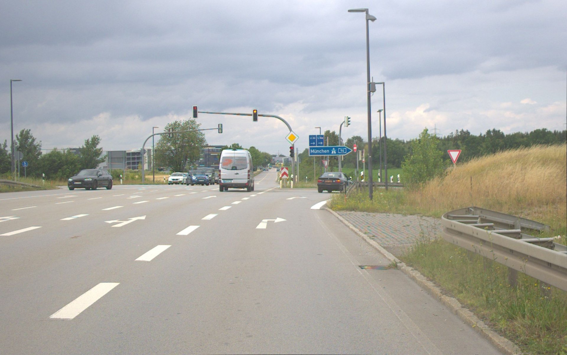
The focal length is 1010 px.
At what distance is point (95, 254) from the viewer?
1778 centimetres

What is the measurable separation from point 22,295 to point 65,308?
1438 mm

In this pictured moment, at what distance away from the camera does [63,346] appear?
8852 millimetres

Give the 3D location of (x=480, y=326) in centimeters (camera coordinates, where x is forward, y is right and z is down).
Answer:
(951, 187, 142)

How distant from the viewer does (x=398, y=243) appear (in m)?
20.1

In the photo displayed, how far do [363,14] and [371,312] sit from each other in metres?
25.4

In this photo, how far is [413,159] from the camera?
45936 millimetres

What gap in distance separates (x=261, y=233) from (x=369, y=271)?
878 centimetres

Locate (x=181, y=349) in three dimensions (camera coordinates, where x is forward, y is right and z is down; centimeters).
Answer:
(873, -87, 151)

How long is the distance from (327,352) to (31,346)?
2.57 metres

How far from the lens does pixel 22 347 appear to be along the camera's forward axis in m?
8.73

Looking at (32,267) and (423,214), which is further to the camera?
(423,214)

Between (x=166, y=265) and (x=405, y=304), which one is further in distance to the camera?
(x=166, y=265)

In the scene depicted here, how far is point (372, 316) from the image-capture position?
10.7m

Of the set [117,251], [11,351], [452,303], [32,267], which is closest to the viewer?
[11,351]

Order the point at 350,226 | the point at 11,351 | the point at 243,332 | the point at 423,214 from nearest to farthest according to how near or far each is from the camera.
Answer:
the point at 11,351 → the point at 243,332 → the point at 350,226 → the point at 423,214

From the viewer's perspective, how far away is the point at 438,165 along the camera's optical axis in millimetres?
45689

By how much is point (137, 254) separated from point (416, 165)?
29478mm

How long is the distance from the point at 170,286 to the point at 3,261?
4.52 m

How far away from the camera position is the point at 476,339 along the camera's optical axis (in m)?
9.20

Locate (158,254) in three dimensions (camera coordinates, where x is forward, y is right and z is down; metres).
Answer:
(18.01, -2.20, 1.43)

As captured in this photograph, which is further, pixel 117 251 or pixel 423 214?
pixel 423 214

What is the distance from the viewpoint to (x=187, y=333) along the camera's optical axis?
952 centimetres
